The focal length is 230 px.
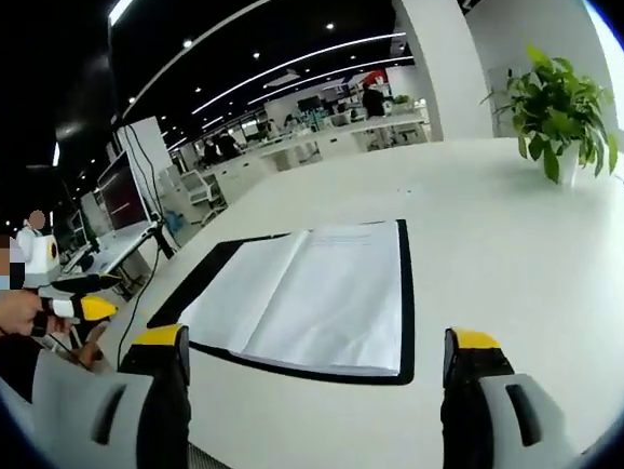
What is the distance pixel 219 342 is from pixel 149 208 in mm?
487

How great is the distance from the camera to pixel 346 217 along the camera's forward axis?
1.671ft

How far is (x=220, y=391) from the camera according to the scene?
21.3cm

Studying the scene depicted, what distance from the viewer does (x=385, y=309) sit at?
24.3 centimetres

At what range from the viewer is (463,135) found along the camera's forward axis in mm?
2121

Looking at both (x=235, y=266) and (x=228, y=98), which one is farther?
(x=228, y=98)

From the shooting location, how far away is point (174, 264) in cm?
59.3

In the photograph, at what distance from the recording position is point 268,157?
2820mm

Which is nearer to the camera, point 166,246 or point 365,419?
point 365,419

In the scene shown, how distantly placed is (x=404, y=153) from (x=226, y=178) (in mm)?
2457

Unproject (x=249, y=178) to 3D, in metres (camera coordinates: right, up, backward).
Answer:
(-0.753, 0.675, -2.638)

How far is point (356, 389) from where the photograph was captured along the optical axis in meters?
0.184

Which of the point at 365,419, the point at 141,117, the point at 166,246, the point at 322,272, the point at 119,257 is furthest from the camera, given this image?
the point at 141,117

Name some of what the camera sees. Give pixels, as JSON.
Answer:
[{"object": "potted plant", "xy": [556, 103]}]

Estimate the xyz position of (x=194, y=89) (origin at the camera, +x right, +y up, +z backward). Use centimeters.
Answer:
(-250.8, 310.7, -366.9)

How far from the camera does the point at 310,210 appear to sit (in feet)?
2.013

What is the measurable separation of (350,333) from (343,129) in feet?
9.277

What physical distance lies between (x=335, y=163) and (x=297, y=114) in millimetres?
5304
